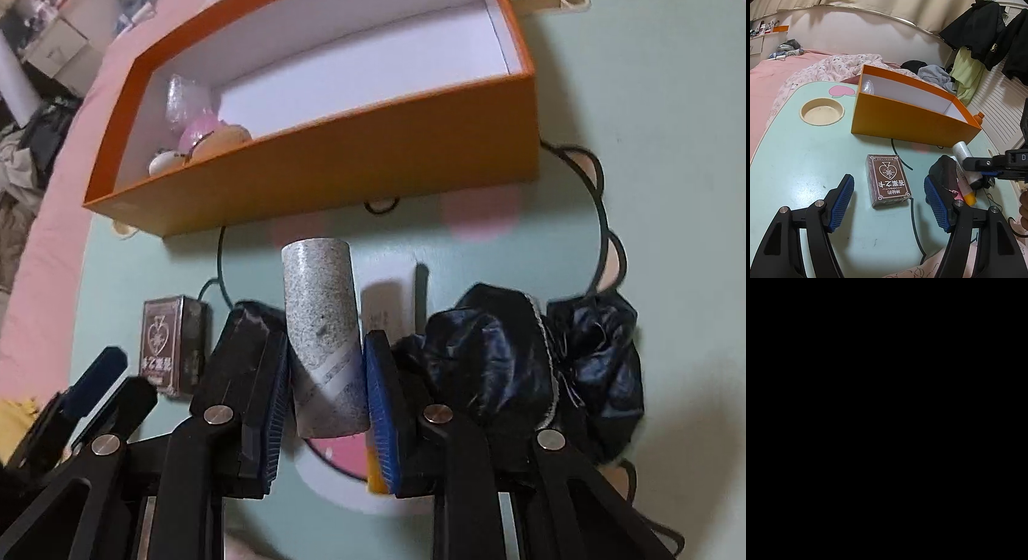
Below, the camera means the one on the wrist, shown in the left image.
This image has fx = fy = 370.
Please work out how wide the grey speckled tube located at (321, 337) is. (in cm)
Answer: 2.2 cm.
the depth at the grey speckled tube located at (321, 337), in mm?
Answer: 110 mm.
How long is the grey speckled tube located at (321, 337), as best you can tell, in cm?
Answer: 6.3 cm.
